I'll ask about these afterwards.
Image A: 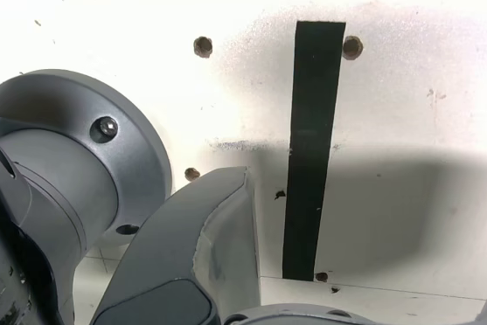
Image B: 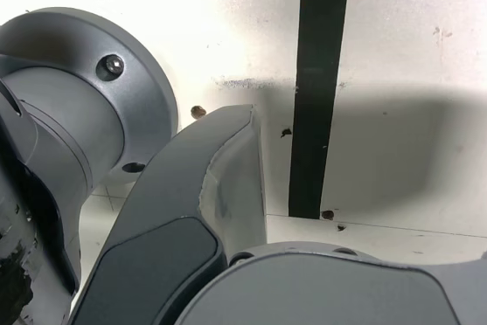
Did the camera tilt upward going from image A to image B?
no
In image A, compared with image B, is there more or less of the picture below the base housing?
less
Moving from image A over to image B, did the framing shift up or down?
down
